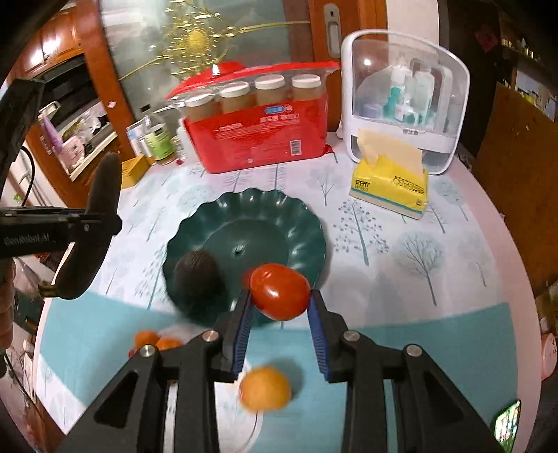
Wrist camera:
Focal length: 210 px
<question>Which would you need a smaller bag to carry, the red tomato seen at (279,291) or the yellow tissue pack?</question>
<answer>the red tomato</answer>
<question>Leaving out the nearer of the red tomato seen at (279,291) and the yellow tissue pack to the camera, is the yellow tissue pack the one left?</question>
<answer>yes</answer>
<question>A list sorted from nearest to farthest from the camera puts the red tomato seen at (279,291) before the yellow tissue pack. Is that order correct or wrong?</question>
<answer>correct</answer>
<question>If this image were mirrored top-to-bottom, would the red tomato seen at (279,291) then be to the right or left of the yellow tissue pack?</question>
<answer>left</answer>
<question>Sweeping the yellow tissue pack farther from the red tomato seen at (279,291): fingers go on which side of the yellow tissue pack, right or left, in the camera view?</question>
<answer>left</answer>
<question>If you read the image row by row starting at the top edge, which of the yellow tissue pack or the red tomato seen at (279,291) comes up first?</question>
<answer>the yellow tissue pack</answer>
